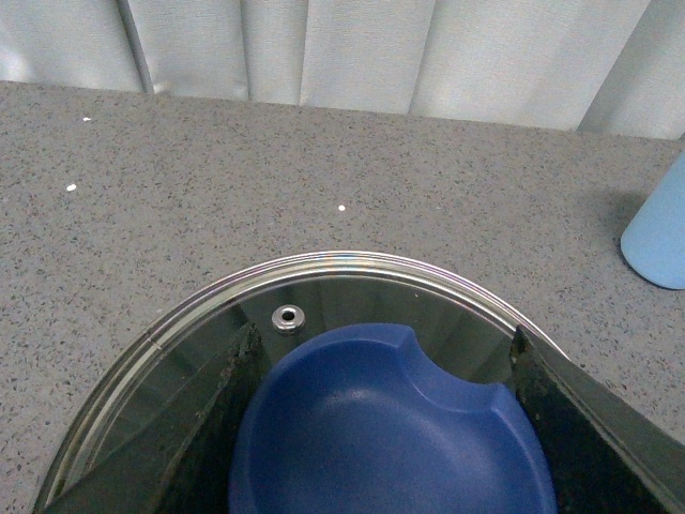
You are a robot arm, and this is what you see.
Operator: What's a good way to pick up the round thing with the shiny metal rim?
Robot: Hold it firmly by the raised part in the middle and lift it straight up, keeping it level.
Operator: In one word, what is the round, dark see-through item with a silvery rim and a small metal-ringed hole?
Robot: Lid
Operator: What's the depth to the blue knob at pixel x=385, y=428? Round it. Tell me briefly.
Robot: The distance between the lens and the blue knob at pixel x=385, y=428 is 8 centimetres.
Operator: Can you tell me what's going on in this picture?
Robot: A gripper's dark fingers are around a blue knob on a round, metal-rimmed lid, which is over a speckled grey surface with white fabric behind and a light blue object at the right edge.
